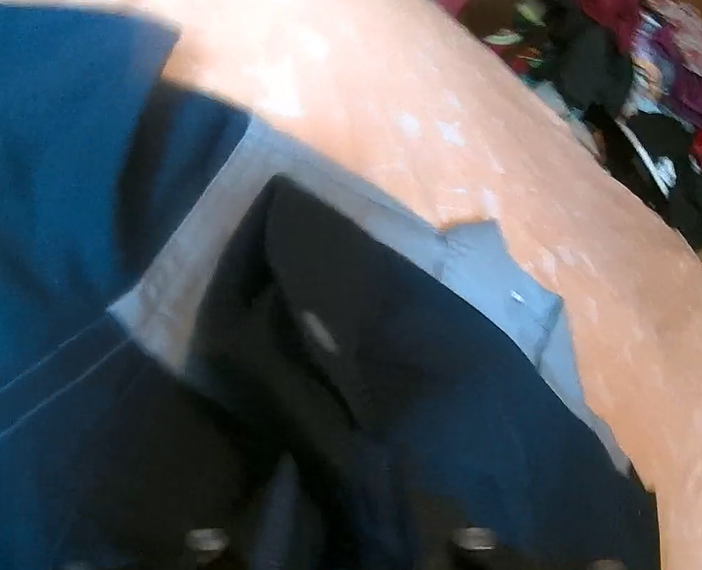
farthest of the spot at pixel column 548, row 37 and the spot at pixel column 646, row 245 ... The spot at pixel column 548, row 37.
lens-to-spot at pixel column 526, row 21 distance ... 1279 mm.
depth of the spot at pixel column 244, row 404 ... 129 mm.
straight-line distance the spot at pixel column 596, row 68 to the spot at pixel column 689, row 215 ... 592 mm.
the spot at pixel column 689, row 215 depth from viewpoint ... 1178 mm.
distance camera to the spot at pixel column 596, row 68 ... 1165 mm.
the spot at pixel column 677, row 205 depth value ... 1175 mm.
